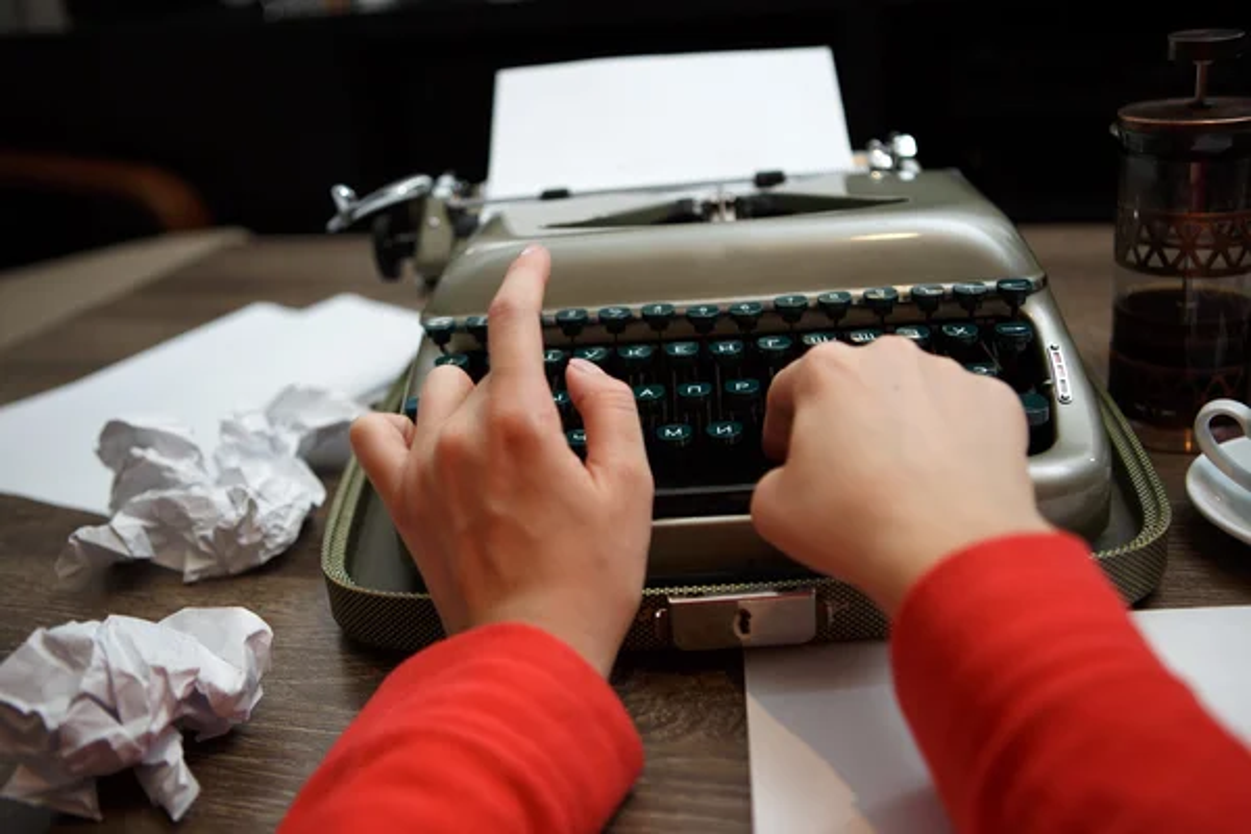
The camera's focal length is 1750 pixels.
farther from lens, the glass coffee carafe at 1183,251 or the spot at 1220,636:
glass coffee carafe at 1183,251
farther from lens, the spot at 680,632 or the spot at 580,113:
spot at 580,113
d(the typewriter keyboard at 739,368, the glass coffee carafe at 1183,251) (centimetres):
21.1
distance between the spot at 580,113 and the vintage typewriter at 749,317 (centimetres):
25.9
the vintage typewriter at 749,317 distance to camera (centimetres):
79.3
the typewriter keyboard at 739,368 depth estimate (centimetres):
79.1
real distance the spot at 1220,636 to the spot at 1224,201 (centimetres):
21.3
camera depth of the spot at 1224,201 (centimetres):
79.1
